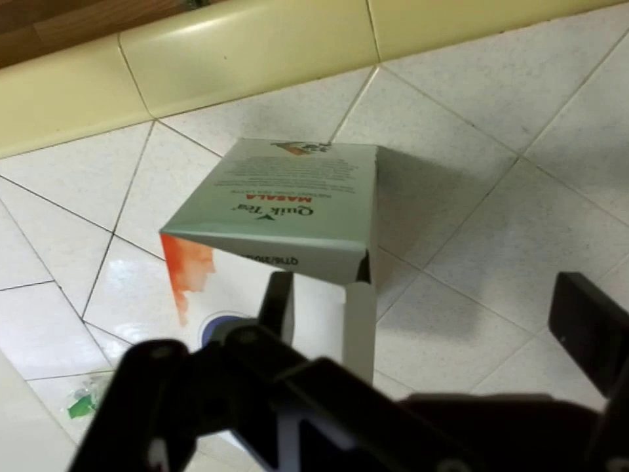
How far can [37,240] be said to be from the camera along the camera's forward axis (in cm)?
39.7

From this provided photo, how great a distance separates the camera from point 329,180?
0.843 feet

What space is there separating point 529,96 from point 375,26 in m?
0.10

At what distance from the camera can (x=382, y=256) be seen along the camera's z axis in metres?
0.36

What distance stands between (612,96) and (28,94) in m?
0.37

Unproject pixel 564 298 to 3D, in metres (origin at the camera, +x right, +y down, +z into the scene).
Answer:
(0.079, 0.020, 0.149)

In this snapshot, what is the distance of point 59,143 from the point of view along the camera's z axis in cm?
34.8

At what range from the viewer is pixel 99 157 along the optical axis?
34.9 cm

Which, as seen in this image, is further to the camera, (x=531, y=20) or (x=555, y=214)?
(x=555, y=214)

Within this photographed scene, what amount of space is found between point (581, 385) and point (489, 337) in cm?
9.5

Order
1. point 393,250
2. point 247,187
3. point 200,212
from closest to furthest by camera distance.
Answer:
point 200,212
point 247,187
point 393,250

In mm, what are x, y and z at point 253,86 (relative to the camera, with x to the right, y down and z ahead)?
(-38, -94, 303)

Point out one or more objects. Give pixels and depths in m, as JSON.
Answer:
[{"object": "tea box", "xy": [278, 217], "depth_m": 0.215}, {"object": "tiled counter", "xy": [471, 104], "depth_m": 0.293}]

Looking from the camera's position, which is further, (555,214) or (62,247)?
(62,247)

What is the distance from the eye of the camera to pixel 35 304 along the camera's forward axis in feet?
1.43

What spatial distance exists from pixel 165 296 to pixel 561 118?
0.33 metres

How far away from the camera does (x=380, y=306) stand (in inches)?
15.06

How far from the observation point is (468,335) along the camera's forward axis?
15.17 inches
